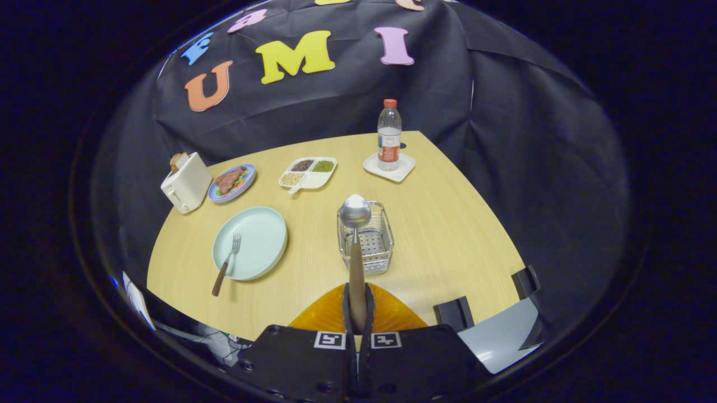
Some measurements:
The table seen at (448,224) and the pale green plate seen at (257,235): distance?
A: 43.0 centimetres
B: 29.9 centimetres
A

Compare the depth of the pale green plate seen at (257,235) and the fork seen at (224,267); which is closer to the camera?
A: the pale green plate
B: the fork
B

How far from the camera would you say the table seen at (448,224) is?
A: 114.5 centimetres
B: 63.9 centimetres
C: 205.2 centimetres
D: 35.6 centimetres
D

